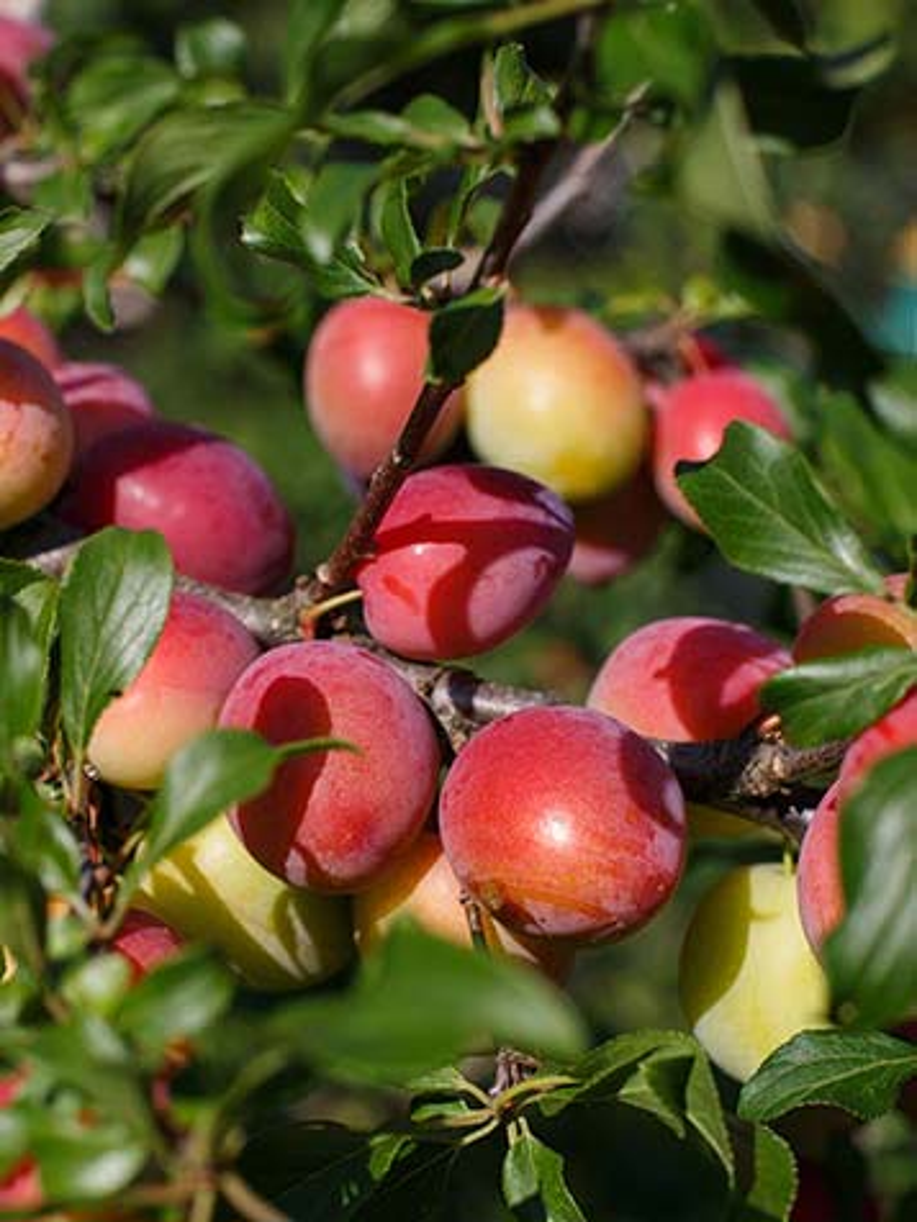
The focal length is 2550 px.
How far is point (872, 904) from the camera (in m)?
0.357
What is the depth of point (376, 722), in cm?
45.1
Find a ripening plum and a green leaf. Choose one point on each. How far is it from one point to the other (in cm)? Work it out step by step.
Ripening plum: pixel (563, 825), depth ≈ 44.0 cm
Green leaf: pixel (404, 1023), depth ≈ 30.8 cm
Gap across the image ≈ 2.8 cm
Depth gap = 44.0 − 30.8 = 13.2 cm
Distance = √(gap across the image² + depth gap²) = √(2.8² + 13.2²) = 13.5 cm
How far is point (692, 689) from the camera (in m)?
0.501
